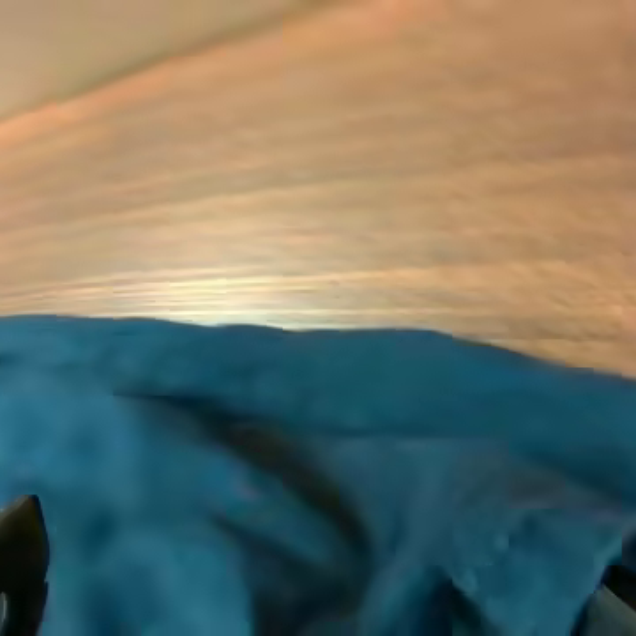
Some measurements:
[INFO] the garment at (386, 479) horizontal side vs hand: right
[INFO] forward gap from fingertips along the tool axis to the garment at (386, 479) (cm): 9
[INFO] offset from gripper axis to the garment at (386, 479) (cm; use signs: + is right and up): 4, -6
